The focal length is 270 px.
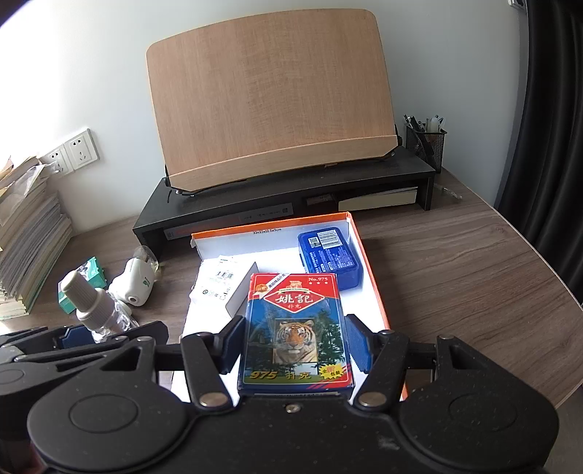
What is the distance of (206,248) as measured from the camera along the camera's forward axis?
39.4 cm

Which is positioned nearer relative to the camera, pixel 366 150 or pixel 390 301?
pixel 390 301

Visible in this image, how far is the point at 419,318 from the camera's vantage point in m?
0.280

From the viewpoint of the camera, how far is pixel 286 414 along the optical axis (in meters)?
0.053

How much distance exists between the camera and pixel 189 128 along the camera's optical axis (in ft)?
1.240

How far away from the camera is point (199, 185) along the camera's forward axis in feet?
1.333

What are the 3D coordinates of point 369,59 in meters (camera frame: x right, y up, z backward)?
(0.126, 0.323, -0.351)

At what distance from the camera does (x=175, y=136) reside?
38.1 cm

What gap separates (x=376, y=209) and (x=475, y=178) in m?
0.466

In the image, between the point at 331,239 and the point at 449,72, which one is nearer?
the point at 331,239

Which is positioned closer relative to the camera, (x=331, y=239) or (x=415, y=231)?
(x=331, y=239)

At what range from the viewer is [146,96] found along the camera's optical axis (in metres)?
0.425

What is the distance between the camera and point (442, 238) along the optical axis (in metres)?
0.372

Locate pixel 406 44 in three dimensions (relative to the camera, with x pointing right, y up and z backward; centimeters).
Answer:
(24.0, 44.8, -41.2)

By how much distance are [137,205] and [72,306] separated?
11.97 inches

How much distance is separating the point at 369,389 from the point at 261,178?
398mm

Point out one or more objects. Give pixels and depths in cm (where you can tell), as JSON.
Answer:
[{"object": "blue case", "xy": [330, 257], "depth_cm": 32.4}, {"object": "orange-rimmed box", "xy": [347, 304]}, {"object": "tiger card pack", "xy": [295, 335], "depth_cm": 13.1}]

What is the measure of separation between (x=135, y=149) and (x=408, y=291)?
1.928 ft
